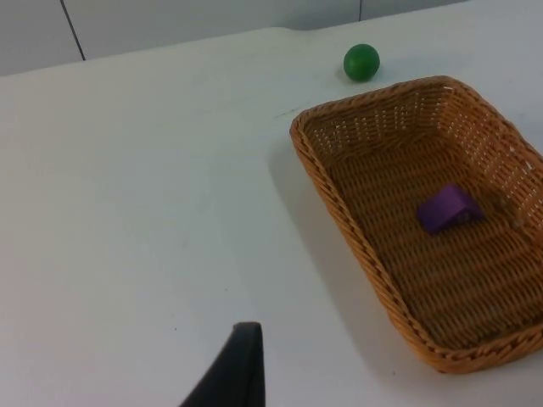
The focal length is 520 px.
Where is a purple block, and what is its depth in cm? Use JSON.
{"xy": [451, 207], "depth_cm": 48.1}
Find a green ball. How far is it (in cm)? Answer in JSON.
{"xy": [361, 61], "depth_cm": 64.3}
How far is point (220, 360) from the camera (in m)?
0.127
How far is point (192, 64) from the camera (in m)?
0.713
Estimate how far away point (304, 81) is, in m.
0.673
